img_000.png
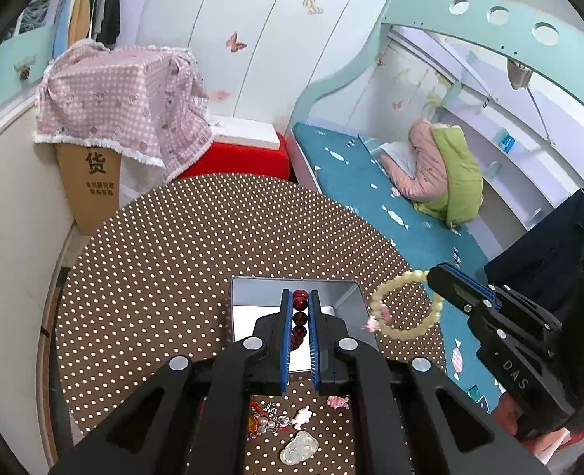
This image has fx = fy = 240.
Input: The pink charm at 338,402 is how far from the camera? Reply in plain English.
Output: 217 millimeters or so.
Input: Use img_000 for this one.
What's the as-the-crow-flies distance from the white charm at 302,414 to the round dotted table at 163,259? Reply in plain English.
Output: I get 245 millimeters.
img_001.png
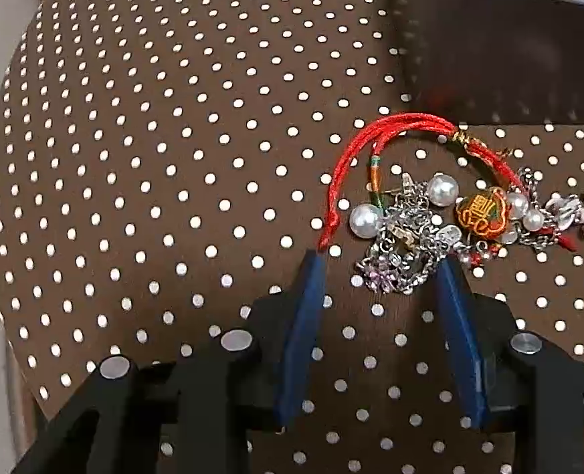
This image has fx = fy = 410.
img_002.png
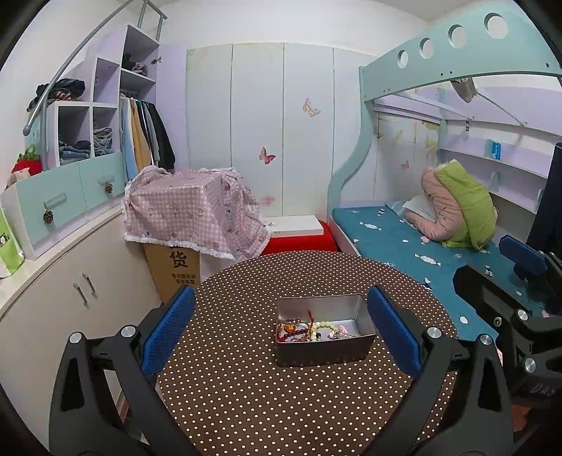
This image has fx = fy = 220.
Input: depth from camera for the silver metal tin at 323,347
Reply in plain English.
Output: It's roughly 253 millimeters from the lens.
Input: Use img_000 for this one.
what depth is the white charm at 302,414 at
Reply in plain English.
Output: It's roughly 196 millimeters from the lens.
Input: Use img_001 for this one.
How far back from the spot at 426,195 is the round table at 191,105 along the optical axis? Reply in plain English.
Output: 23 millimeters farther.
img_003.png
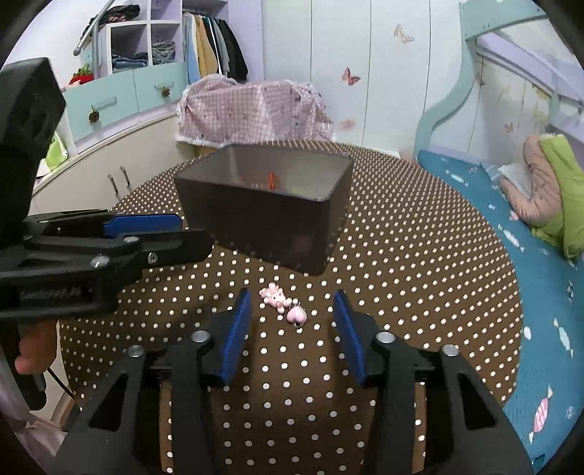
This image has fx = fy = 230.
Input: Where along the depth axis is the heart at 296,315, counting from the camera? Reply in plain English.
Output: Roughly 139 millimeters.
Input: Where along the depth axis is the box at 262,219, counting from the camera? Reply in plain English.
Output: I'd estimate 162 millimeters.
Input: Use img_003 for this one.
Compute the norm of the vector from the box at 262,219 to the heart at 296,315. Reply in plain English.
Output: It's about 71 millimeters.
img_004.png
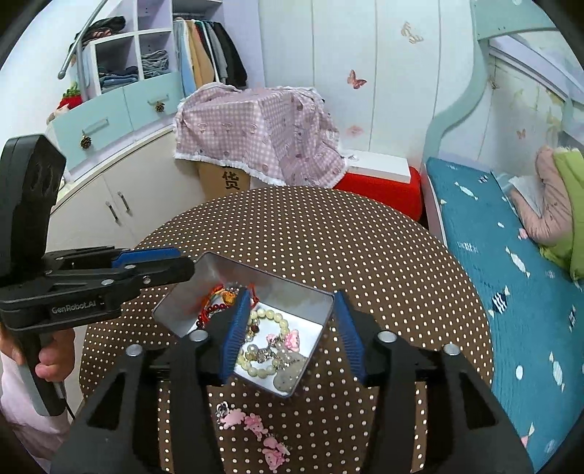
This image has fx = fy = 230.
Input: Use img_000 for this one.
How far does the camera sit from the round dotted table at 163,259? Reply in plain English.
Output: It's 273 millimeters away.
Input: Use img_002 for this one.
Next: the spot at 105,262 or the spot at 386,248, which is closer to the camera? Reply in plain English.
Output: The spot at 105,262 is closest.
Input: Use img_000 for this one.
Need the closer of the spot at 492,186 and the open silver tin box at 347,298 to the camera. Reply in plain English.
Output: The open silver tin box at 347,298 is in front.
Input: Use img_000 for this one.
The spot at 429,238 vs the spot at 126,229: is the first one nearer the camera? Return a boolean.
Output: false
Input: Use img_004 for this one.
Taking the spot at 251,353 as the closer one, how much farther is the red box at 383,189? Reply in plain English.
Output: The red box at 383,189 is farther by 971 millimeters.
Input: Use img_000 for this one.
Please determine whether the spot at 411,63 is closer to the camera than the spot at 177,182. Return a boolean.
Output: false
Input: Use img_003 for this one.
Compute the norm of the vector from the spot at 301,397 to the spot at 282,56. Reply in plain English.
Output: Looks like 1732 millimeters.
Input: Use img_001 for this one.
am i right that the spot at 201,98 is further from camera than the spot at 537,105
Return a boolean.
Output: true
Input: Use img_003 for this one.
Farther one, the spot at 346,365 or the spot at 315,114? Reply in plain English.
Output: The spot at 315,114 is more distant.
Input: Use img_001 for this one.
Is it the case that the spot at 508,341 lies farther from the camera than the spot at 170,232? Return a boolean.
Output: false
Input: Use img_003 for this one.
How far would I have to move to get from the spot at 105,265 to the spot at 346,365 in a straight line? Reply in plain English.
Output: Best guess: 133 millimeters.
